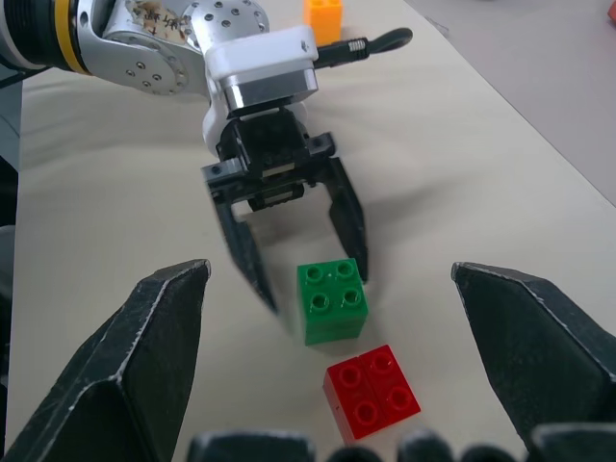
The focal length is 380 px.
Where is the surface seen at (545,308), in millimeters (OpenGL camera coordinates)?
(44, -14, -68)

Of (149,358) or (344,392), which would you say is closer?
(149,358)

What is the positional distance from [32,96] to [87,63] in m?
0.110

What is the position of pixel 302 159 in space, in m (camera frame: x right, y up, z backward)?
(0.000, 0.038, -0.202)

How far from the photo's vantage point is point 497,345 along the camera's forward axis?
8.4 centimetres

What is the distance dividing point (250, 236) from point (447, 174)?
0.155m

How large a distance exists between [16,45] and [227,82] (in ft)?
0.564

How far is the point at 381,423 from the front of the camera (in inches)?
6.25

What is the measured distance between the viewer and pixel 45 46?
23.6cm

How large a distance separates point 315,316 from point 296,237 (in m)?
0.067

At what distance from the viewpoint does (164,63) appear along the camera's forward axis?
0.236 m

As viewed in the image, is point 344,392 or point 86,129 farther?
point 86,129

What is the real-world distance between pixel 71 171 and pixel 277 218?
0.504 feet

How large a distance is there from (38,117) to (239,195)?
208 millimetres

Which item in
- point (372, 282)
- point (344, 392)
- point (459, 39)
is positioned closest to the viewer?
point (344, 392)

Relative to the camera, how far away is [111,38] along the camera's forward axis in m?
0.228

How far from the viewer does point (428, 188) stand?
264mm

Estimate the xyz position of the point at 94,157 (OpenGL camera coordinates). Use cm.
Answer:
(-15.2, 5.4, -27.6)

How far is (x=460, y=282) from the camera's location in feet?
0.334

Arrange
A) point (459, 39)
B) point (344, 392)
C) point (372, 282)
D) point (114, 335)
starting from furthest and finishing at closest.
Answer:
point (459, 39) > point (372, 282) > point (344, 392) > point (114, 335)

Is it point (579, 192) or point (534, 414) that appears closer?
point (534, 414)

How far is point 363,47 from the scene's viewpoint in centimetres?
18.6

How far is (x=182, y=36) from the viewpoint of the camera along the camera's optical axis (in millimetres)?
229
